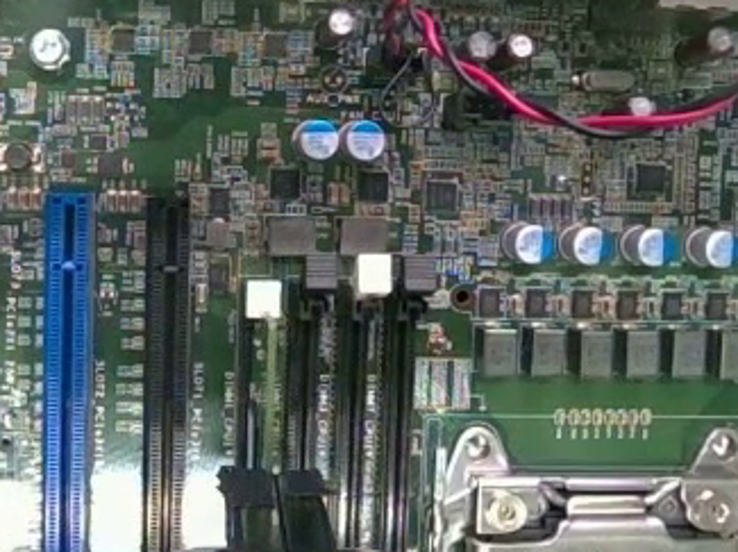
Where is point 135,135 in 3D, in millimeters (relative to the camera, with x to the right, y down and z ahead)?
(-48, -29, 180)

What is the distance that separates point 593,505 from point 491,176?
74 mm

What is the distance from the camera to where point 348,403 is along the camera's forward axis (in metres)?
0.193

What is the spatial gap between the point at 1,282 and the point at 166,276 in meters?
0.035

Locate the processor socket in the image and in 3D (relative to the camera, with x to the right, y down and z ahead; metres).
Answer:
[607,503], at (0.050, 0.048, 0.203)

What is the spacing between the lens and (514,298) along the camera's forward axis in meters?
0.199

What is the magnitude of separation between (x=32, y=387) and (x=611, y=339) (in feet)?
0.403

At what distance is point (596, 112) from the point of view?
7.85 inches

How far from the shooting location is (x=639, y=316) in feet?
0.673

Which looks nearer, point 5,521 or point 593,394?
point 5,521

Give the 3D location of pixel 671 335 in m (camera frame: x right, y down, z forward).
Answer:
(0.064, 0.012, 0.203)

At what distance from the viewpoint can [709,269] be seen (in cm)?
20.7

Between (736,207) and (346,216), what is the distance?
8.7 cm

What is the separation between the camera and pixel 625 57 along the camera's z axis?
19.9cm

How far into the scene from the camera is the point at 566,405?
8.03 inches

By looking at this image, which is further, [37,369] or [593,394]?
[593,394]

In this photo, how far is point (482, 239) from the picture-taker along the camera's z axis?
19.7 cm
